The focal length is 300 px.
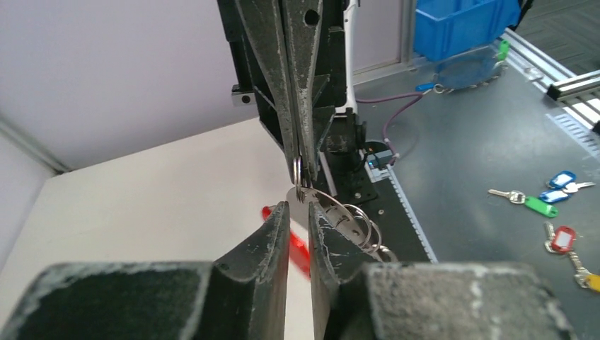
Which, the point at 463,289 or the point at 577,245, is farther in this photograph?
the point at 577,245

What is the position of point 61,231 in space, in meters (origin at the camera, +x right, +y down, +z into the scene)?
(-0.553, 0.140, 0.692)

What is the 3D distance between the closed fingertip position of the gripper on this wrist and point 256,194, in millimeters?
504

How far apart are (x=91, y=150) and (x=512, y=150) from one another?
103.8 centimetres

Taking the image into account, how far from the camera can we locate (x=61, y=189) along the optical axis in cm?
78.5

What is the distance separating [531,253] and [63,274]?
57.6 cm

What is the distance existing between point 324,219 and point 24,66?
86.3 centimetres

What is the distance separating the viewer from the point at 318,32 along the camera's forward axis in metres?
0.15

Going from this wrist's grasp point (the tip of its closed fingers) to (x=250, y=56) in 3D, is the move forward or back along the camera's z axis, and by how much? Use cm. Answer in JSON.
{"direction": "forward", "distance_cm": 3.3}

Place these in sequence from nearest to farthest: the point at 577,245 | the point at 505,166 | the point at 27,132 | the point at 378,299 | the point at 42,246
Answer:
the point at 378,299, the point at 577,245, the point at 505,166, the point at 42,246, the point at 27,132

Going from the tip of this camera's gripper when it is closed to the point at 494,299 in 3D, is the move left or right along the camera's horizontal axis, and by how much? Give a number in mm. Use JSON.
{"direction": "right", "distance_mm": 22}

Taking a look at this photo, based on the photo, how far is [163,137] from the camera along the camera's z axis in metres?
0.87

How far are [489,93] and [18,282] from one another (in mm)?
1093

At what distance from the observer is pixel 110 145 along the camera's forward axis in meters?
0.86

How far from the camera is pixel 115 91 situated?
746 millimetres

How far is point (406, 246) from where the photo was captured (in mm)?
502

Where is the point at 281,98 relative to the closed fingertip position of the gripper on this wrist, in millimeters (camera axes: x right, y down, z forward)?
(-8, -53, -2)

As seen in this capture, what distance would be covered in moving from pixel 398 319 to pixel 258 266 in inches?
1.90

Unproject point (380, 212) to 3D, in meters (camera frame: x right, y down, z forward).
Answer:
(0.142, 0.075, 0.549)

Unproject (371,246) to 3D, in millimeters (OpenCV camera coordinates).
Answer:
(117, 125, 507)

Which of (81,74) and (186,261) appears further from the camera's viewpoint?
(81,74)

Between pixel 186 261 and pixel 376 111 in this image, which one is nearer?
pixel 186 261

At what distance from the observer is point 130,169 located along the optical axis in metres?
0.78

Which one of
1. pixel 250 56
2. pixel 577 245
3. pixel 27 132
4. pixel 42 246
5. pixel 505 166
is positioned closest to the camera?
pixel 250 56

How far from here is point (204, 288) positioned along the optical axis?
1.33 inches

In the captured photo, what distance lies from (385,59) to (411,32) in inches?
3.54

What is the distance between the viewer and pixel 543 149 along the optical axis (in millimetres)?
564
